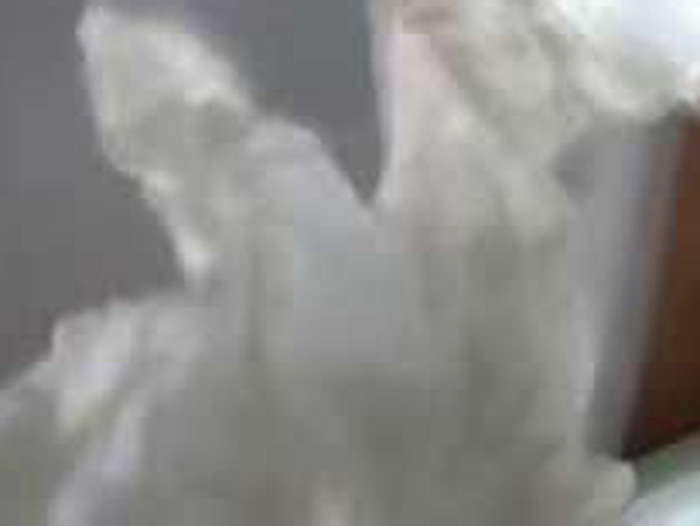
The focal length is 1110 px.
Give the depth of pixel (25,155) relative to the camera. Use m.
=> 0.333
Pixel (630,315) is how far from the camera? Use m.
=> 0.298
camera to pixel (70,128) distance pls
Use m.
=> 0.331
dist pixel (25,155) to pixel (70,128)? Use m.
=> 0.016
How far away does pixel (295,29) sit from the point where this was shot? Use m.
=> 0.321
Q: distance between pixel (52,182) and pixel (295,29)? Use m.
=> 0.084
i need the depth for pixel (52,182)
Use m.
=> 0.330
